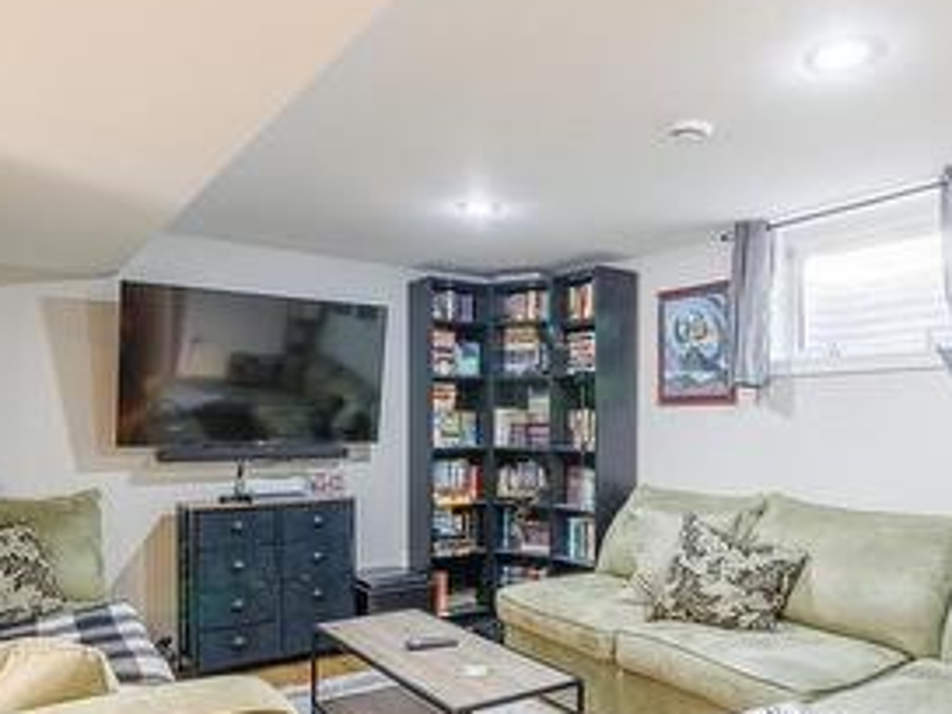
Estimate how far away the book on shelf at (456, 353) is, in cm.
456.6
